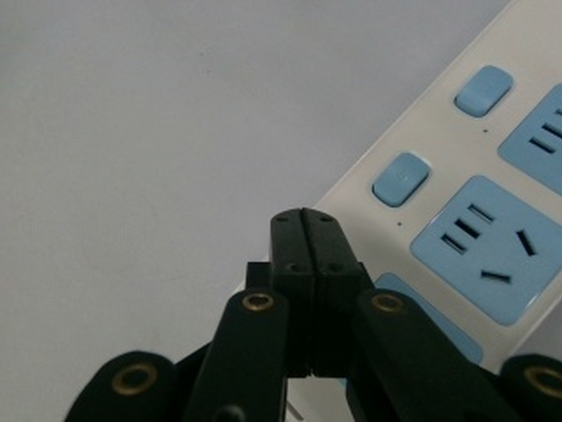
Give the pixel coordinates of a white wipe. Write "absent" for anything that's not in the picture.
absent
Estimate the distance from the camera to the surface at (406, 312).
Roughly 0.070 meters.
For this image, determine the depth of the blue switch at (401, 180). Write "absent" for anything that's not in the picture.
Roughly 0.123 meters.
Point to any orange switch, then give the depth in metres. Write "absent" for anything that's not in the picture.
absent
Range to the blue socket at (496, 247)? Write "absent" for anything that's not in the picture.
Roughly 0.114 meters.
